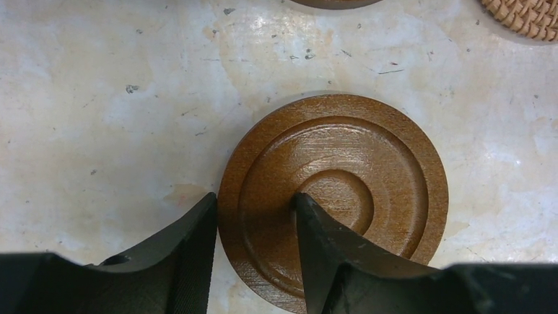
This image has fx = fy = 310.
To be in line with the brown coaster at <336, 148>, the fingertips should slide 3.7 cm right.
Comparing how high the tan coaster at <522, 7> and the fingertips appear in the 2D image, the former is higher.
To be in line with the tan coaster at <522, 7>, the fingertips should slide 12.1 cm right.
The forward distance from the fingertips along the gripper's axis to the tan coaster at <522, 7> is 6.3 cm.
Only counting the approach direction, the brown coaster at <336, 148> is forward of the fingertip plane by 1.6 cm.
